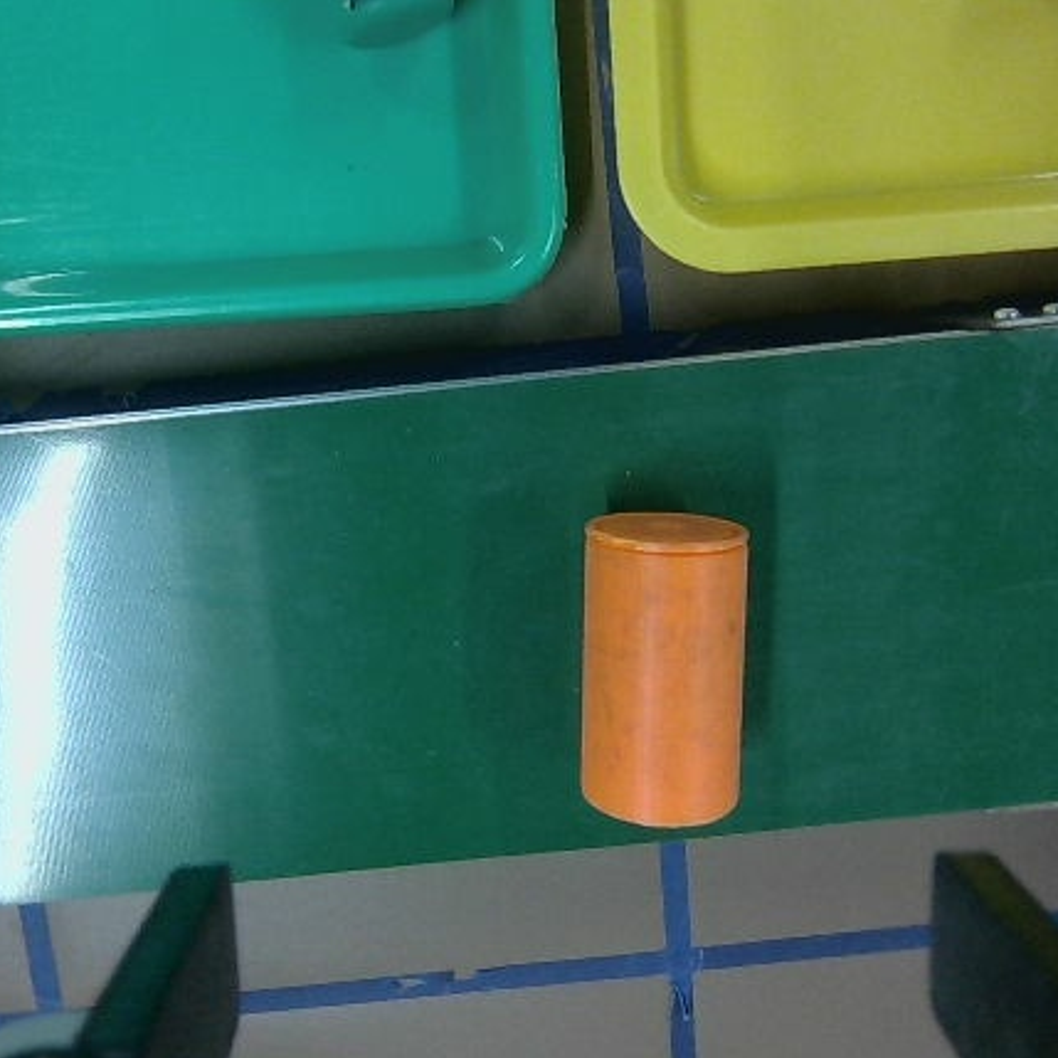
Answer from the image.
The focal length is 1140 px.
1. Wider than 9.3cm? I mean the orange cylinder. (yes/no)
no
2. How long is the orange cylinder at its longest point? Roughly is fine.
9cm
